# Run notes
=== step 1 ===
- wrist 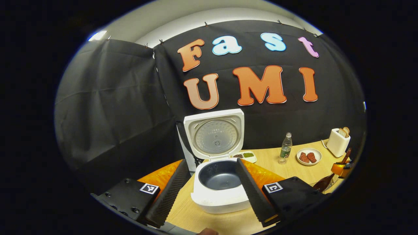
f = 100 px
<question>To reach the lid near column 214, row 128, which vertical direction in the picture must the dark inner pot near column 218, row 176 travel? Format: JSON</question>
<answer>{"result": "up"}</answer>
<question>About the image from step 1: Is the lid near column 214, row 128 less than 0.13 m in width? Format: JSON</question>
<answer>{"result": false}</answer>
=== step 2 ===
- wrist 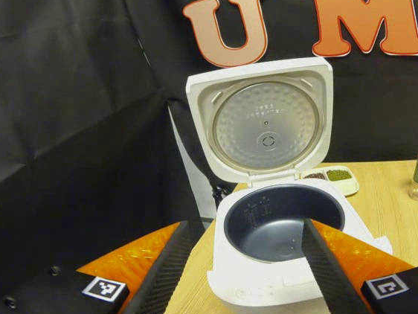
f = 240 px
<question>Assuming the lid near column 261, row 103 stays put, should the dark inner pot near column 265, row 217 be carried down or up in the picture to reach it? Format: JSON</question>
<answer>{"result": "up"}</answer>
